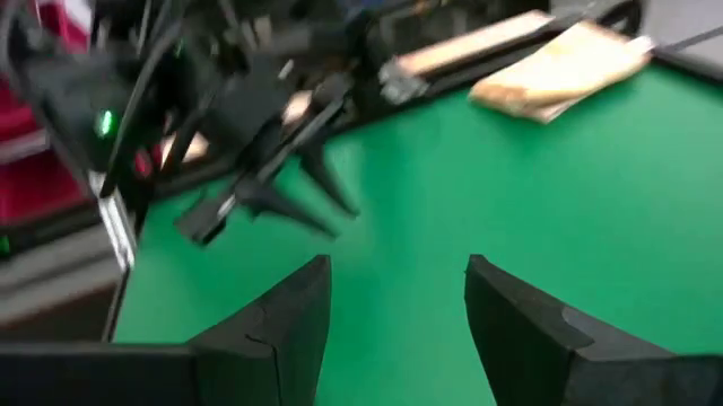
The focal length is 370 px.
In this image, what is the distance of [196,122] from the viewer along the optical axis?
265mm

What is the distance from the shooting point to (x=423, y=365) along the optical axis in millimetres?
282

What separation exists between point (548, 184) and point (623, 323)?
0.162m

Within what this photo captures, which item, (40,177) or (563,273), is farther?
(40,177)

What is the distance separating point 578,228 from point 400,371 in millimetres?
212

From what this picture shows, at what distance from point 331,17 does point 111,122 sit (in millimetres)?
305

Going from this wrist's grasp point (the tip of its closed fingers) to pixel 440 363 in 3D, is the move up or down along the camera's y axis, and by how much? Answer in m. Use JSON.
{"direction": "down", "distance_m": 0.104}

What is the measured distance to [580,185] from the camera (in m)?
0.377

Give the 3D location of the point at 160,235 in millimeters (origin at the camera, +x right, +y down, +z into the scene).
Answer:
(-267, 39, 480)

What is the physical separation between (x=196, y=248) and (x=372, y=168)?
0.791 feet

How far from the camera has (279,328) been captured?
0.061m

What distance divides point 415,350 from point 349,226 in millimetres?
163

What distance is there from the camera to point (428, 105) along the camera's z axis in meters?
0.562

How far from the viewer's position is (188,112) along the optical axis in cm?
27.7

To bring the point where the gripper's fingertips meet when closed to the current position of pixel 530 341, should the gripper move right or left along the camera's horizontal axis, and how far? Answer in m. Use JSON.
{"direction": "right", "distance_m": 0.022}

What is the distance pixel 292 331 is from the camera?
6.4 centimetres

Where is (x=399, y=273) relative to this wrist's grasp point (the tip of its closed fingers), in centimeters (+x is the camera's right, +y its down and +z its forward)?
(2.4, 4.7, 24.1)

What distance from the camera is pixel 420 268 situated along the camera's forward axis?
34.9cm

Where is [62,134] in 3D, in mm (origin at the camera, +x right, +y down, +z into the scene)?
(-196, -46, 236)

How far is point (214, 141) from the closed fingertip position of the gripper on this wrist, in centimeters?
21.4

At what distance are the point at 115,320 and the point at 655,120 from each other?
25.51 inches

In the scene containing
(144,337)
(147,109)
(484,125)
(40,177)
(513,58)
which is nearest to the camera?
(147,109)

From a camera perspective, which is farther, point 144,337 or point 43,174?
point 43,174

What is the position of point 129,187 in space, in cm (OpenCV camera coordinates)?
(-33.0, -2.5, 51.3)

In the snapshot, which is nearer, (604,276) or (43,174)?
(604,276)

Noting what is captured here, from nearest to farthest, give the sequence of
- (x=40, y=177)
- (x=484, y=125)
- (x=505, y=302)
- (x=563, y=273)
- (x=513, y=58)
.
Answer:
(x=505, y=302) < (x=563, y=273) < (x=484, y=125) < (x=513, y=58) < (x=40, y=177)

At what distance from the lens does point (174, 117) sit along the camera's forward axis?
0.944 ft
